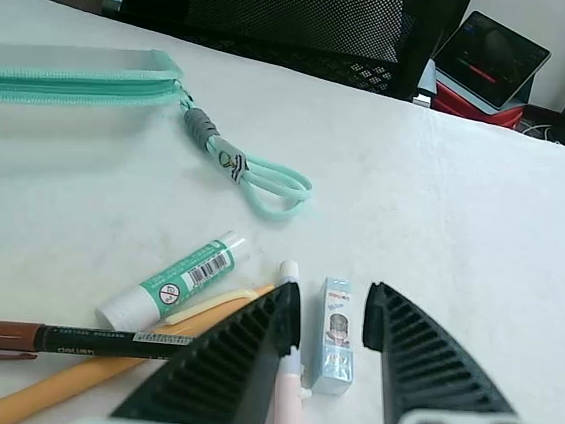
### Reading the picture as a north-up map, is the glue stick at (141, 306) further south than the dark tablet at (486, 57)?
Yes.

### A guess about which side of the dark tablet at (486, 57) the glue stick at (141, 306) is on turned out incorrect. Which side was guessed, right or left?
Right.

### Moving straight from the camera at a steady speed, which of the glue stick at (141, 306) or the dark tablet at (486, 57) would be reached sooner?
The glue stick.

### If the camera focused exactly on the glue stick at (141, 306), would the dark tablet at (486, 57) be blurred because it lies behind the focus or in front of the focus?
Behind the focus.

### Two claims: the dark tablet at (486, 57) is to the left of the glue stick at (141, 306), or the dark tablet at (486, 57) is to the right of the glue stick at (141, 306), from the camera's view. Which direction appears in the true claim: right or left?
Right.

### Were the photo printed and hung upside down on a wall, which of the dark tablet at (486, 57) or the glue stick at (141, 306) would be seen nearer the floor?
The dark tablet.

